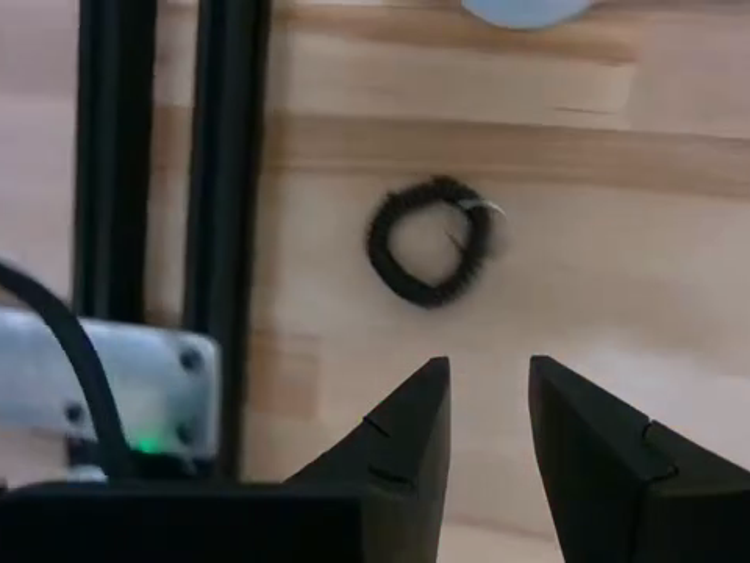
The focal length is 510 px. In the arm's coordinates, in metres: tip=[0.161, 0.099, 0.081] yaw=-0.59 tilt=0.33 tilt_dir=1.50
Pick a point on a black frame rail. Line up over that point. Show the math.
Black frame rail: pixel (232, 49)
Going straight down, the gripper lands at: (512, 317)
Offset right in the image ≈ -0.112 m
Offset up in the image ≈ 0.109 m
Image right, in the arm's axes = (cos(yaw), sin(yaw)) = (cos(-0.59), sin(-0.59)) = (0.831, -0.556)
Image up, in the arm's axes = (-sin(yaw), cos(yaw)) = (0.556, 0.831)
Move = offset right × image right + offset up × image up = -0.112 × (0.831, -0.556) + 0.109 × (0.556, 0.831) = (-0.032, 0.153) m
New position = tip + move = (0.161, 0.099) + (-0.032, 0.153) = (0.129, 0.252) m
Length of the move = √((-0.032)² + 0.153²) = 0.156 m
Lined up already (within 0.02 m)? 0.156 ≥ 0.02, so no
